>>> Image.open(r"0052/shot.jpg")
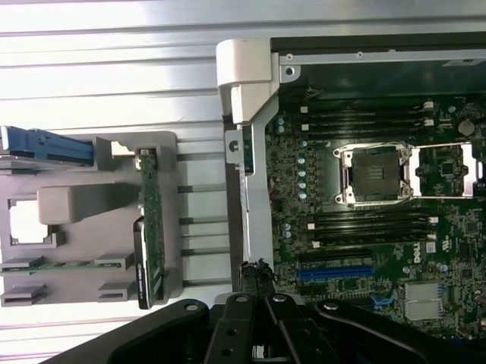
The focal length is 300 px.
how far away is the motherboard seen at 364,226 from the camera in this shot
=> 360 millimetres.
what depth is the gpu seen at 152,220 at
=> 308 millimetres.
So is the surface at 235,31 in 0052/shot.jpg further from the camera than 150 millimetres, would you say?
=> Yes.
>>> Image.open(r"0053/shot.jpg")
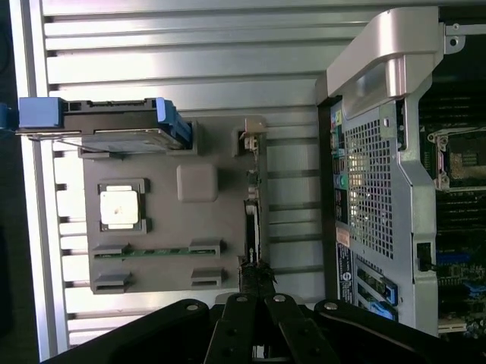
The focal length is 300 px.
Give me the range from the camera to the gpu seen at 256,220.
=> 283 millimetres.
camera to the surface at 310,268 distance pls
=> 370 millimetres.
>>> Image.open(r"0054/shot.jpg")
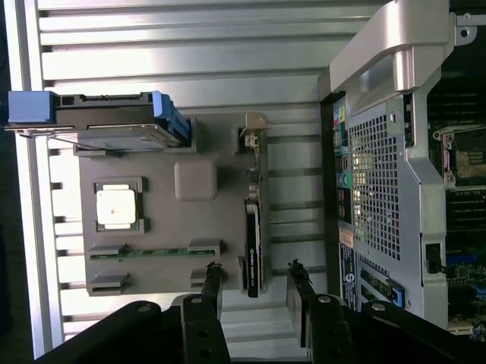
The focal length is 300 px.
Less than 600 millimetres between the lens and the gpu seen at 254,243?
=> Yes.
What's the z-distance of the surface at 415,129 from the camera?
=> 203 millimetres.
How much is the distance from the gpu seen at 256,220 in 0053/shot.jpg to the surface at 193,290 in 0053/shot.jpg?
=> 146 millimetres.
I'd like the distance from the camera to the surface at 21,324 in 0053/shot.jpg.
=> 1255 millimetres.
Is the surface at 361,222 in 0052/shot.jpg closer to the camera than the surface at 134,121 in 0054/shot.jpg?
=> No.
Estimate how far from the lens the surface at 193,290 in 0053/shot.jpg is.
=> 365 millimetres.
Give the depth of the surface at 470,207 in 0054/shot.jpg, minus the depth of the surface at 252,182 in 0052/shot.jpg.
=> 122 millimetres.
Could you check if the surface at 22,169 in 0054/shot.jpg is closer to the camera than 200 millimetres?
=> No.
